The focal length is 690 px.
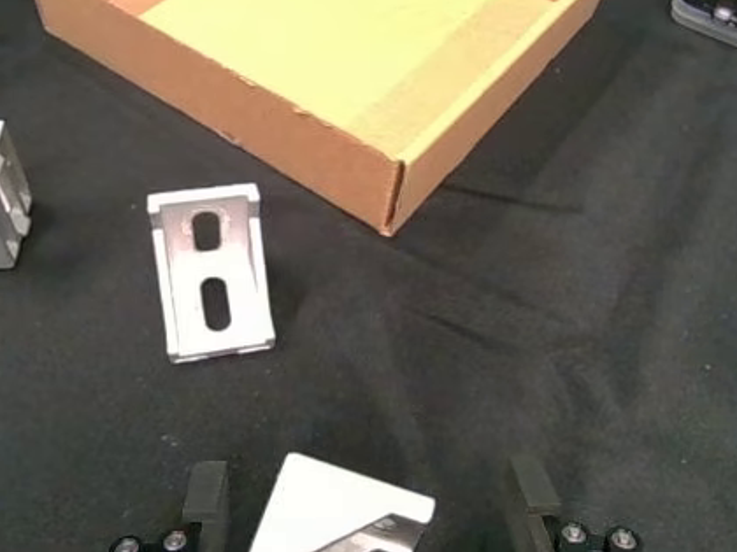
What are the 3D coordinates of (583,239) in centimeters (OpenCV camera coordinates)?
(8.5, -1.5, 28.1)

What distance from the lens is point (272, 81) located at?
0.309m

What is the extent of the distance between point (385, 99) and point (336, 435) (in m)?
0.160

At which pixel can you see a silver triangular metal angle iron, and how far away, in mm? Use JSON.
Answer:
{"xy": [320, 538], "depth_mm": 167}

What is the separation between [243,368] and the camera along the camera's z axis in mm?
228

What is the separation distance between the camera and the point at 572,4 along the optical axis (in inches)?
12.36

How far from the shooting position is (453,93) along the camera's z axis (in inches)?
12.60

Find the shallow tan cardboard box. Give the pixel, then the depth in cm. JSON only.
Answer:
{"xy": [283, 139], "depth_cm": 26.3}

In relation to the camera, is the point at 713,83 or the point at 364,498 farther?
the point at 713,83

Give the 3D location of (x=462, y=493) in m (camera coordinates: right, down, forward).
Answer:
(0.028, 0.066, 0.216)

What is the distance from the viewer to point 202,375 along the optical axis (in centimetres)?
22.5

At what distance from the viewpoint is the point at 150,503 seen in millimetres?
200

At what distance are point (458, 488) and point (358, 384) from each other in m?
0.045

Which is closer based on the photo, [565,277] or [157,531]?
[157,531]

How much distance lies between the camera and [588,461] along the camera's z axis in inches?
8.95

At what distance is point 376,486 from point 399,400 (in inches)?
2.19

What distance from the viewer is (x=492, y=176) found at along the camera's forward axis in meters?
0.295

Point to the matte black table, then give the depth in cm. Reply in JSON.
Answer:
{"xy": [667, 272], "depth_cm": 27.8}

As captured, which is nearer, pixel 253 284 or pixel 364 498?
pixel 364 498

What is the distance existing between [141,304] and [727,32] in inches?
12.88
